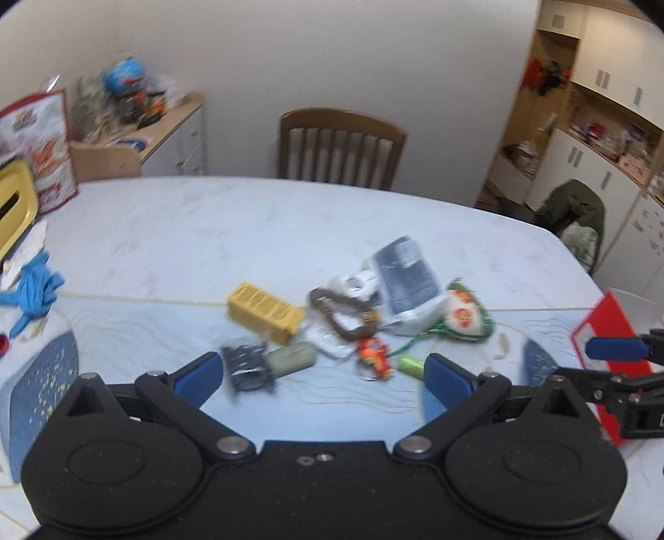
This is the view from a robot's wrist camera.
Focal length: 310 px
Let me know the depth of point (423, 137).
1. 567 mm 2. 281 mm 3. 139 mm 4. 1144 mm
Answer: 4
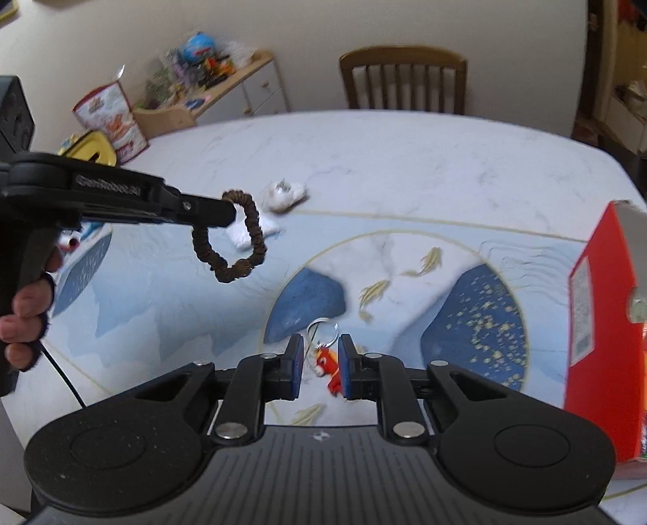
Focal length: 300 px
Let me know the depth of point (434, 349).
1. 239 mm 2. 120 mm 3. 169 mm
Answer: 1
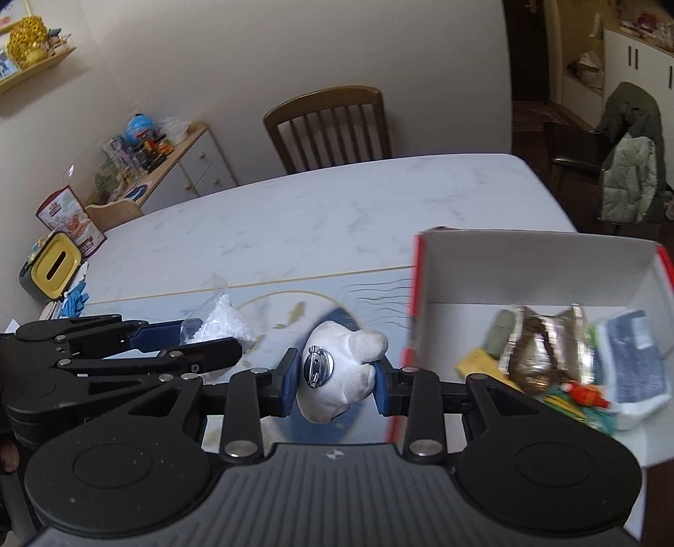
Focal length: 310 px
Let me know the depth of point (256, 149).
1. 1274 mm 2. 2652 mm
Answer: 1
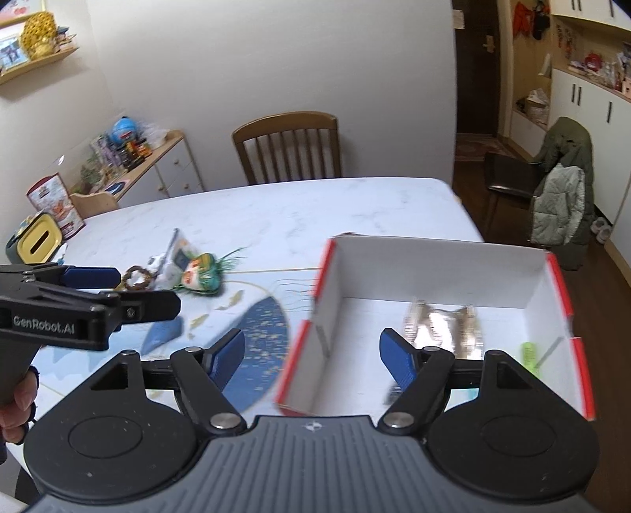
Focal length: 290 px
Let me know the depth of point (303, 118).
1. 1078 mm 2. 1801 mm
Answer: 1
